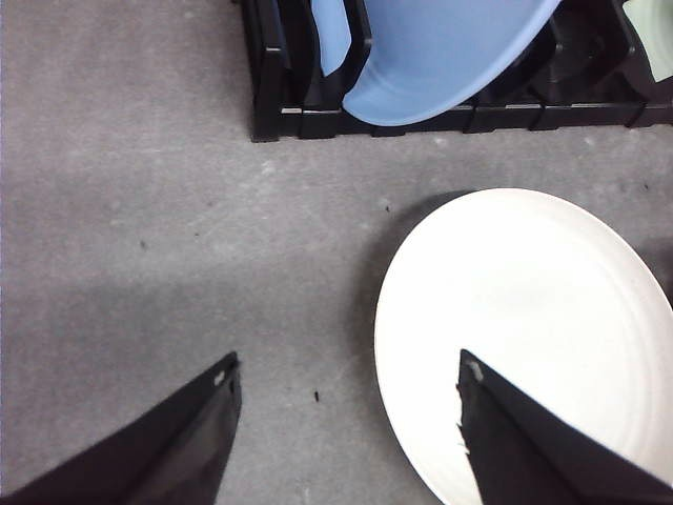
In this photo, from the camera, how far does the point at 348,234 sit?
0.297m

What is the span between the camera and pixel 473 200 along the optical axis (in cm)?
29.8

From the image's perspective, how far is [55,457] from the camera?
0.725ft

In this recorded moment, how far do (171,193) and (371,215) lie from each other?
0.121 metres

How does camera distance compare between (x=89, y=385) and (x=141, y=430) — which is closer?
(x=141, y=430)

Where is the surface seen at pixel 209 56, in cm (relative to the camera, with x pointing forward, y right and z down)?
(31.2, -9.1, -12.7)

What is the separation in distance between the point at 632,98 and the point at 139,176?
0.361 meters

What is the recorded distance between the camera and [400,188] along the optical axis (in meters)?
0.318

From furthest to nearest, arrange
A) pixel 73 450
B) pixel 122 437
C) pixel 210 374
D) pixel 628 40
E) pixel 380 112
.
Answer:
pixel 628 40
pixel 380 112
pixel 73 450
pixel 210 374
pixel 122 437

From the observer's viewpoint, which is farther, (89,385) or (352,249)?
(352,249)

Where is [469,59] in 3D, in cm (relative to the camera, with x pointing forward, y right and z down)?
(23.2, 5.8, -9.3)

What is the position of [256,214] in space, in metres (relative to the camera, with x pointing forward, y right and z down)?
(0.286, -0.056, -0.023)

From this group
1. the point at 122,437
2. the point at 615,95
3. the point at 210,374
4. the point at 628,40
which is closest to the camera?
the point at 122,437

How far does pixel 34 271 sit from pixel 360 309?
173 mm

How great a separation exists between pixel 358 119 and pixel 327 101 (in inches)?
0.97

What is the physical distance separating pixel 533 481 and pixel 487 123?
30.0cm

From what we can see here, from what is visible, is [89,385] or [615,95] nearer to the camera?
[89,385]

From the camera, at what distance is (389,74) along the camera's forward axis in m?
0.296

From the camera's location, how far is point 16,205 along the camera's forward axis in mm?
252

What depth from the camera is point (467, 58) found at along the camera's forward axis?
0.236 meters

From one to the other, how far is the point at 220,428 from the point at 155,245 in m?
0.182

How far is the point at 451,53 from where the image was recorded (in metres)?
0.254

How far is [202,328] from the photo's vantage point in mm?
257
